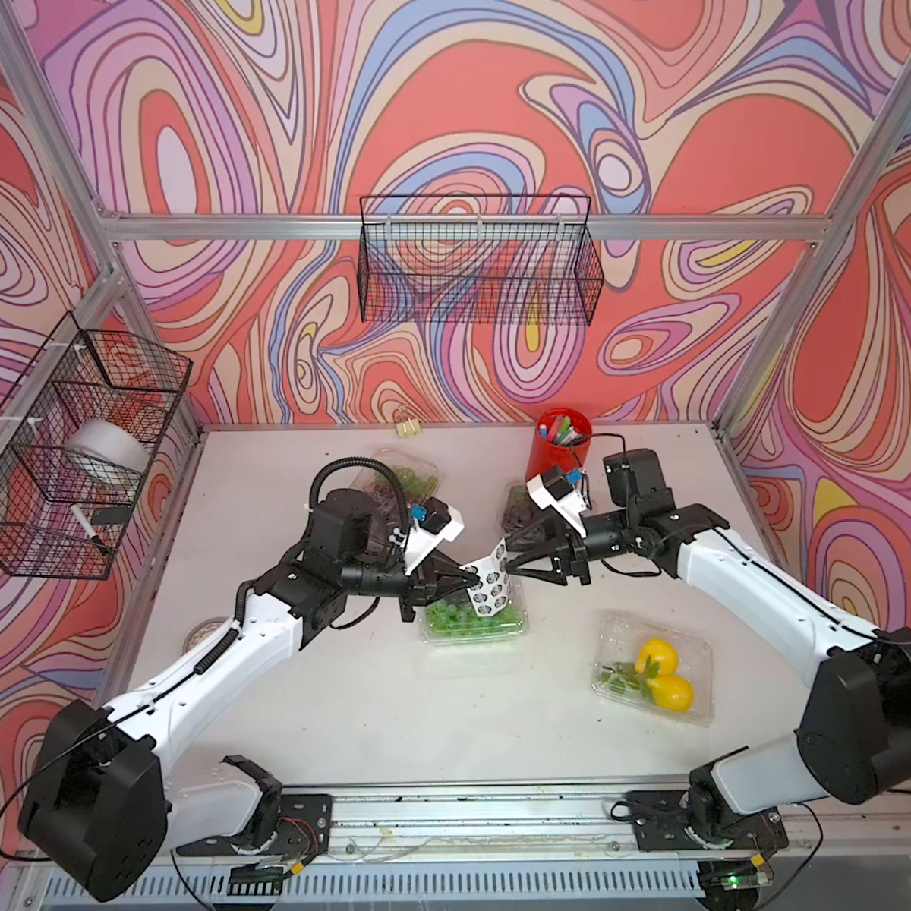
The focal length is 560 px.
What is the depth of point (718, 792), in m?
0.65
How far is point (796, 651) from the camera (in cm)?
48.4
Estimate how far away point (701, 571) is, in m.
0.59
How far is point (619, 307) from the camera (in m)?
1.04
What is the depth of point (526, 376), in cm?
118.1
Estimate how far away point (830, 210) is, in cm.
89.8
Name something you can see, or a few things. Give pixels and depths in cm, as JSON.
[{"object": "clear box with lemons", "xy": [635, 666], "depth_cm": 85.1}]
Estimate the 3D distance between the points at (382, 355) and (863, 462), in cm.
84.0
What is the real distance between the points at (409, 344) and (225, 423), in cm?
47.1
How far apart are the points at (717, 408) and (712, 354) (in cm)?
16.1
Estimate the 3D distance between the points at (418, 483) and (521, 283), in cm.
42.1
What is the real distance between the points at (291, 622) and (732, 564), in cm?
44.1
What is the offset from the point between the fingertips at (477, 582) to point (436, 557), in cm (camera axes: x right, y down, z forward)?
-5.3, -3.6, -2.9
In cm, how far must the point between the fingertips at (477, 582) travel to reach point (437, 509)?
14.4
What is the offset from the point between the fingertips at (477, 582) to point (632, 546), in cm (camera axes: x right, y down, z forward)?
18.2, -5.3, -4.8
